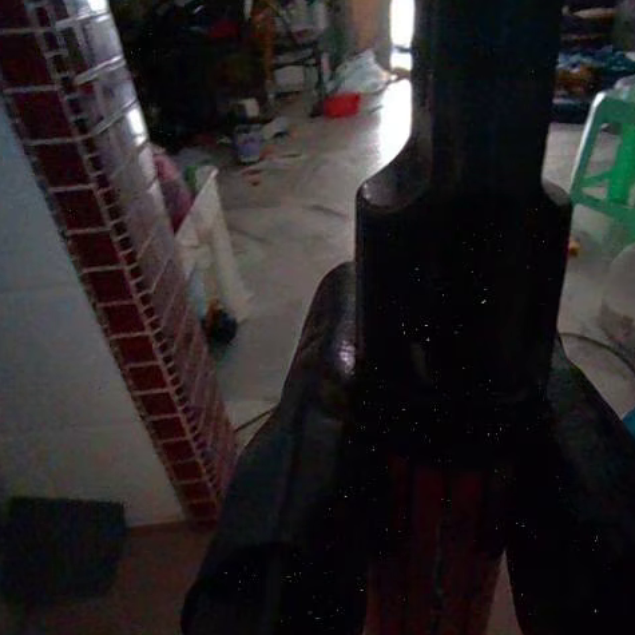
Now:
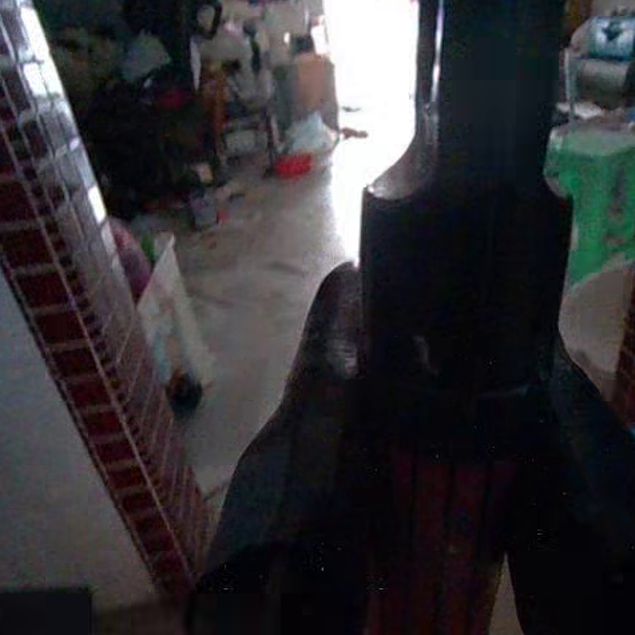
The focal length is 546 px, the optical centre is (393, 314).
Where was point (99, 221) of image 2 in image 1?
[138, 144]
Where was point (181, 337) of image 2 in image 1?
[219, 272]
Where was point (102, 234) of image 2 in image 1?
[140, 158]
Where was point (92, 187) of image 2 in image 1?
[134, 110]
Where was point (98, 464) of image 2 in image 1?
[130, 388]
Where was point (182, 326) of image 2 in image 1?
[220, 261]
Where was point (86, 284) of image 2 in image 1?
[122, 207]
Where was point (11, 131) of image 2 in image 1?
[49, 39]
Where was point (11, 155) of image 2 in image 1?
[48, 66]
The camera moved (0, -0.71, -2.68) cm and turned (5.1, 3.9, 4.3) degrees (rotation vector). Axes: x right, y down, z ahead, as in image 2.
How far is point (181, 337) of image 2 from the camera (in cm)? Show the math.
Same point in image 1: (219, 272)
Lens distortion: small
Corrected for the turn = (219, 272) rotated by (-5.1, -3.9, -4.3) degrees = (177, 335)
Parallax in x = 177 - 181 = -4 px, too small to triangulate
Depth ≈ 126.2 cm
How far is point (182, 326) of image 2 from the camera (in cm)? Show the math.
Same point in image 1: (220, 261)
Lens distortion: small
Corrected for the turn = (220, 261) rotated by (-5.1, -3.9, -4.3) degrees = (177, 324)
Parallax in x = 177 - 182 = -5 px, too small to triangulate
Depth ≈ 125.7 cm
